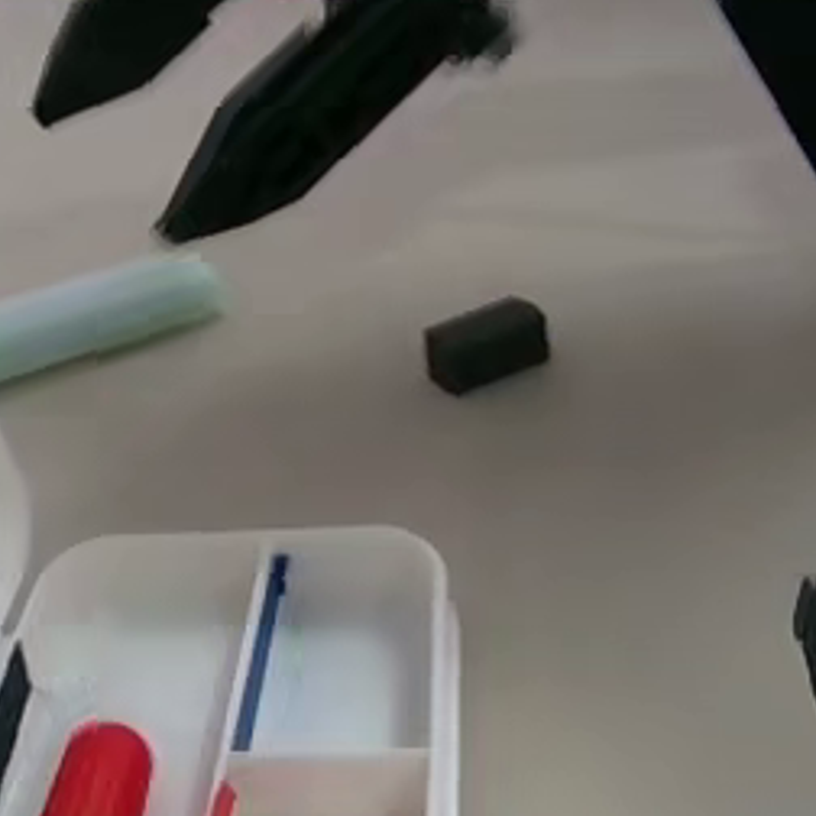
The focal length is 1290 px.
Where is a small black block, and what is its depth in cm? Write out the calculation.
Location: (493, 341)
Edge pixels: (429, 367), (544, 322)
Apparent size = √((544 − 429)² + (367 − 322)²) = 123 px
True size ≈ 3.2 cm
Depth = focal length × true size ÷ apparent size = 1290 × 3.2 ÷ 123 = 33.6 cm
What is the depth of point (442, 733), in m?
0.230
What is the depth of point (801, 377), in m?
0.323
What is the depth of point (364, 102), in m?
0.263
